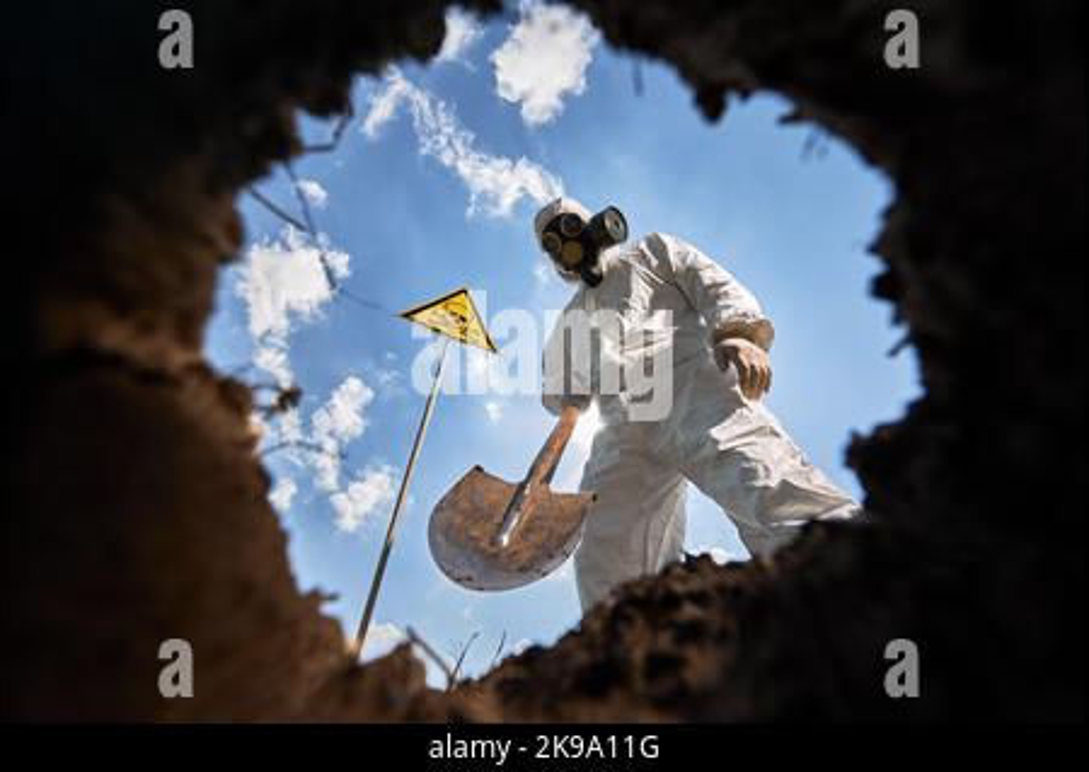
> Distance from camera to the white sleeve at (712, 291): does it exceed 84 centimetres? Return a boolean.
true
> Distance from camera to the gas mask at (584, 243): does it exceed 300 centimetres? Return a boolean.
false
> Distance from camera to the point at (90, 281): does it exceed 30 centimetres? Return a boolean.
true
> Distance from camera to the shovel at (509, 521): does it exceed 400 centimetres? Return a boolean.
false
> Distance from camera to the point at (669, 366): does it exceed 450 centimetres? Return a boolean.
false
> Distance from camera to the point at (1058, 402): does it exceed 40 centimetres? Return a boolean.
true
